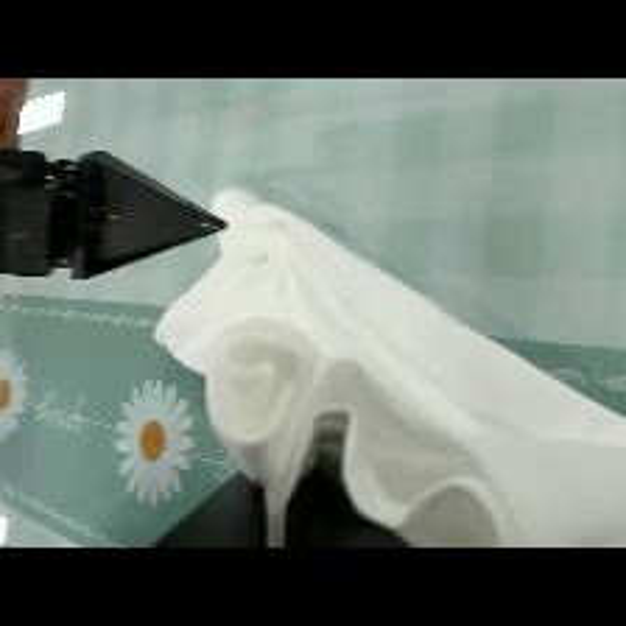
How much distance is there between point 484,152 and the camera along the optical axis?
43.4 centimetres

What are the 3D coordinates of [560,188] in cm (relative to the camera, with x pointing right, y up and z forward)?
(17.9, 9.9, 39.9)

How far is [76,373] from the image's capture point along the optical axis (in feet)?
2.386

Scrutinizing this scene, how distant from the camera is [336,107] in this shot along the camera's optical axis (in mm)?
523

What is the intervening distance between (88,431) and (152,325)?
0.488ft

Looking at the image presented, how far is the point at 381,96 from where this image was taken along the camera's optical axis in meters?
0.495

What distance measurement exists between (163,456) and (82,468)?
0.136 m

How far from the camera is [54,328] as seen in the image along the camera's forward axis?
2.517ft

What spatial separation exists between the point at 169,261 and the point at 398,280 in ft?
0.862

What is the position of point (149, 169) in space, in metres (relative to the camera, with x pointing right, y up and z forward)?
(-0.129, 0.190, 0.678)

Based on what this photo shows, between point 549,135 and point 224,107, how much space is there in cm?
31.6

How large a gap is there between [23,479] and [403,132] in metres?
0.589

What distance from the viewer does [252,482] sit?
0.169 meters

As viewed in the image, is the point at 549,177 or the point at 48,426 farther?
the point at 48,426

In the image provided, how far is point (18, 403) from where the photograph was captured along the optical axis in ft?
2.629

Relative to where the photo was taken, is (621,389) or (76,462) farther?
(76,462)

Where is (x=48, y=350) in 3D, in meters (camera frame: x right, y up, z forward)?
(-0.268, -0.003, 0.770)

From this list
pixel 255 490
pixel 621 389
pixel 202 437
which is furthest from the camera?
pixel 202 437

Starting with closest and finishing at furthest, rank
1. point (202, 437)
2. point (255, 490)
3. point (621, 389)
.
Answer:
point (255, 490) → point (621, 389) → point (202, 437)

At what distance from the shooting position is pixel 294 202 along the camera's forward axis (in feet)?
1.772

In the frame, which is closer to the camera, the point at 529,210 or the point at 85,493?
the point at 529,210

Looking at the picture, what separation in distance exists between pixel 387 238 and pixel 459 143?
0.268ft

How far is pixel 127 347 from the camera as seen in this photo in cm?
67.2
